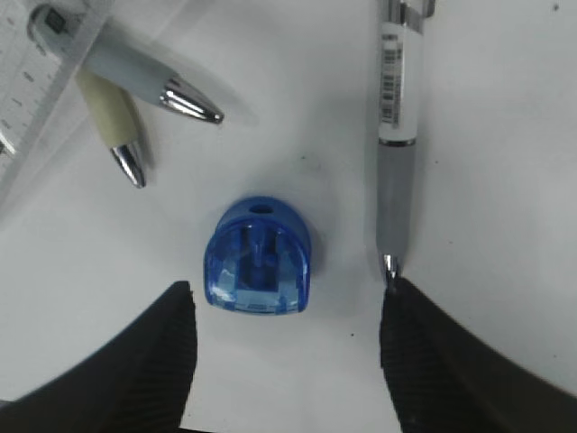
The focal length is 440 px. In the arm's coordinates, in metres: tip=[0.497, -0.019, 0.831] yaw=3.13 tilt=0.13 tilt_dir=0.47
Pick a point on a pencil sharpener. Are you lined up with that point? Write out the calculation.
Pencil sharpener: pixel (257, 257)
Where the gripper would land: (293, 239)
Gap right in the image ≈ -0.012 m
Gap up in the image ≈ -0.007 m
Image right, in the arm's axes = (cos(yaw), sin(yaw)) = (cos(3.13), sin(3.13)) = (-1.000, 0.012)
Image up, in the arm's axes = (-sin(yaw), cos(yaw)) = (-0.012, -1.000)
Move = gap right × image right + gap up × image up = -0.012 × (-1.000, 0.012) + (-0.007) × (-0.012, -1.000) = (0.012, 0.007) m
Target = tip + move = (0.497, -0.019) + (0.012, 0.007) = (0.509, -0.012) m
Distance to move = √(0.012² + 0.007²) = 0.014 m
Lined up (within 0.02 m)? 0.014 < 0.02, so yes
